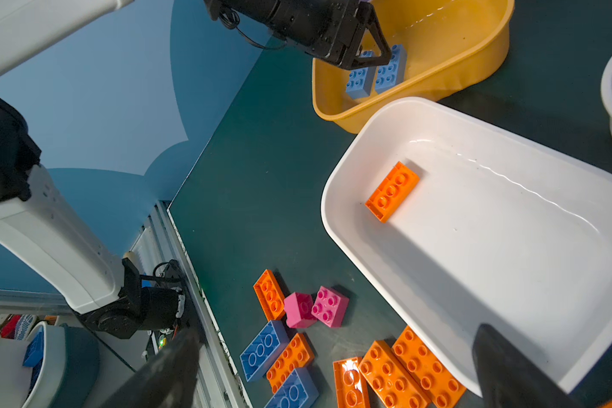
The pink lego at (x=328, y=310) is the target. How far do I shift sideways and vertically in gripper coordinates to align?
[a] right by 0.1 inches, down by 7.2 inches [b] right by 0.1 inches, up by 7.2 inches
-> a
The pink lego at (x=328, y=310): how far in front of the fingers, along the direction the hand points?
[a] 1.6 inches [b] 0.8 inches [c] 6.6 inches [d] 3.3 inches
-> c
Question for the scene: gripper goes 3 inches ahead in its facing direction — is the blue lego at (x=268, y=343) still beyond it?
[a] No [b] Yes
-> b
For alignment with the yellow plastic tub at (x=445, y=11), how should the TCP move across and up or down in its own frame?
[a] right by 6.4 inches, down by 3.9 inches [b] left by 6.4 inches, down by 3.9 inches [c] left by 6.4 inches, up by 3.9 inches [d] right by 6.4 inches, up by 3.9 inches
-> d
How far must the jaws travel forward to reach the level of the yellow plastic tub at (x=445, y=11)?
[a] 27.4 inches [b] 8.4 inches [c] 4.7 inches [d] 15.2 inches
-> d
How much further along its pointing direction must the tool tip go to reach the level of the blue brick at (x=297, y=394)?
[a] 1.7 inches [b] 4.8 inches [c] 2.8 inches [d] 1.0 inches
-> b
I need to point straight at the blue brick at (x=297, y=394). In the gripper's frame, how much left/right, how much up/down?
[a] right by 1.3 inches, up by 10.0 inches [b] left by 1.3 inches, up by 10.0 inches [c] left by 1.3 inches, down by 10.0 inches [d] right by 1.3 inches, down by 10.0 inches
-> c
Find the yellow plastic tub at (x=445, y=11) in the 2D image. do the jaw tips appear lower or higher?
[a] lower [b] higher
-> a
